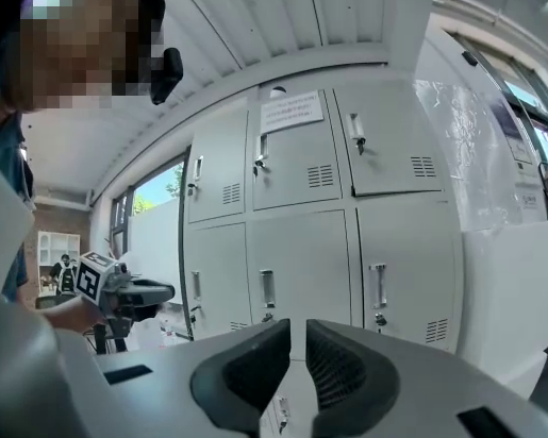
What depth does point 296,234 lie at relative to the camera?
438 mm

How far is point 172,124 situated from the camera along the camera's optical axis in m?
1.625

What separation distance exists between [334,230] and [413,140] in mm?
366

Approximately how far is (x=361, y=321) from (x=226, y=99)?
6.285 ft

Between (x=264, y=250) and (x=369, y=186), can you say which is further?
(x=264, y=250)

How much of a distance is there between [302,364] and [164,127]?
251.1cm

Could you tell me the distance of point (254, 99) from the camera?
125.9cm

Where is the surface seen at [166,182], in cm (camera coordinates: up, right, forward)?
(52.0, -146.3, 203.2)

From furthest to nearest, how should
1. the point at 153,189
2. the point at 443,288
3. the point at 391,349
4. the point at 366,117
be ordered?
the point at 153,189, the point at 366,117, the point at 443,288, the point at 391,349

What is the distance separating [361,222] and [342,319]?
26.4 cm

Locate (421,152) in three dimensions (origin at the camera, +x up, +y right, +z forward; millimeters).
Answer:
(208, 413, 337)

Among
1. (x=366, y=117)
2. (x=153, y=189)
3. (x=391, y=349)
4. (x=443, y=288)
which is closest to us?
(x=391, y=349)

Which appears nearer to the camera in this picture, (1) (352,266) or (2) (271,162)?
(1) (352,266)

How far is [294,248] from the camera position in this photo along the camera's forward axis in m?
0.433

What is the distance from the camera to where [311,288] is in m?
0.393

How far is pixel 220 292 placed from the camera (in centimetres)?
50.5

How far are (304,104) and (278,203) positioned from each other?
0.377 m

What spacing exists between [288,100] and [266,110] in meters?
0.091

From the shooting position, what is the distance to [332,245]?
0.394 m

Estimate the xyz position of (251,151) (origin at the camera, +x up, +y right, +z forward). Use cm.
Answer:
(23.8, -8.1, 55.7)

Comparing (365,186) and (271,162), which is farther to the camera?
(271,162)

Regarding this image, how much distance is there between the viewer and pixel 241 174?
55.4cm

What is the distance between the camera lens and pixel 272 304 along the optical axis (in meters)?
0.426
